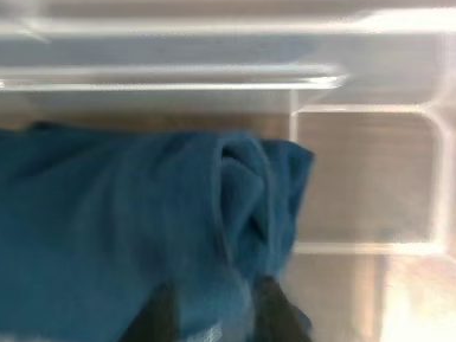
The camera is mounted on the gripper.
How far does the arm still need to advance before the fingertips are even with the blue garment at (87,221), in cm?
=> 2.8 centimeters ahead.
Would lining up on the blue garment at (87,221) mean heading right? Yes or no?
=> no
